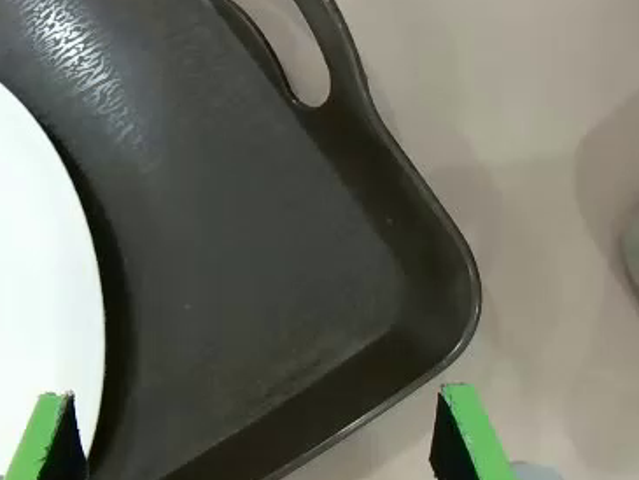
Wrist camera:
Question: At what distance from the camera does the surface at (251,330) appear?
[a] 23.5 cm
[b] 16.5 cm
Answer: [a] 23.5 cm

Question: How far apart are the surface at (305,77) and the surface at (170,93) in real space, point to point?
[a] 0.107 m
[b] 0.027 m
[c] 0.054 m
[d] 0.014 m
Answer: [c] 0.054 m

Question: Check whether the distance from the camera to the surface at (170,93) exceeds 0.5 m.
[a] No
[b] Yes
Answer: [a] No

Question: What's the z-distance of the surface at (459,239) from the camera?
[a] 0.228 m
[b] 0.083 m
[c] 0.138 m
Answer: [a] 0.228 m

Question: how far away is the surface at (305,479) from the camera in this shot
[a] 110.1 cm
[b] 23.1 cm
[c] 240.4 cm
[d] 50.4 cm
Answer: [b] 23.1 cm

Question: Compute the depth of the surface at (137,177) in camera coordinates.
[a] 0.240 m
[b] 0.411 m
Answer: [a] 0.240 m

